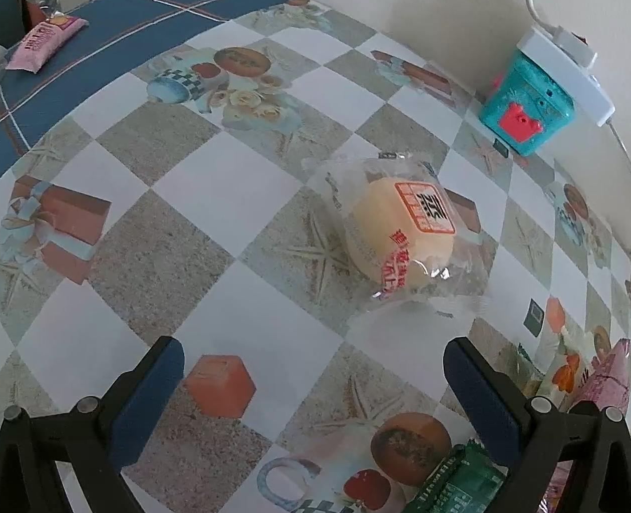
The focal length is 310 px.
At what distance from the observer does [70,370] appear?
10.6 cm

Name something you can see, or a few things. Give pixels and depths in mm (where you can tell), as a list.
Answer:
- small pink snack (45, 42)
- pink packet (606, 378)
- teal toy box (526, 117): 225 mm
- green packet (453, 493): 102 mm
- clear-wrapped yellow bun (398, 233)

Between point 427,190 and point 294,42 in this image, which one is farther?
point 294,42

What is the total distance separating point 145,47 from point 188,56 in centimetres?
5.3

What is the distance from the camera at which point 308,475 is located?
0.382 feet

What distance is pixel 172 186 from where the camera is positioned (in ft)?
0.514

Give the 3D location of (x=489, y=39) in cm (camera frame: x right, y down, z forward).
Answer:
(19.5, -24.0, 23.8)

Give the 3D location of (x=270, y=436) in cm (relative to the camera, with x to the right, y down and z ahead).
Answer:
(-2.0, 8.1, 12.1)

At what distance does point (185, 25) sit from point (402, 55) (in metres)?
0.235

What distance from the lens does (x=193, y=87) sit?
0.190 meters

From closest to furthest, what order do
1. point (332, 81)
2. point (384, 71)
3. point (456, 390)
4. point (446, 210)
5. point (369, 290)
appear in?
point (456, 390) → point (446, 210) → point (369, 290) → point (332, 81) → point (384, 71)

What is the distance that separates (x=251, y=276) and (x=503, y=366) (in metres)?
0.164

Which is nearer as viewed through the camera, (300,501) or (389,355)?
(300,501)

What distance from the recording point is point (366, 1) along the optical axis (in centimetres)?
27.7

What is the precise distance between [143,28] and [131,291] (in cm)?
28.1

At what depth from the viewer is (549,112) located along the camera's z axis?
20.3 cm

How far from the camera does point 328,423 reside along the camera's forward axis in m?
0.129

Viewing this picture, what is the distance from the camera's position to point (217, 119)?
183 mm
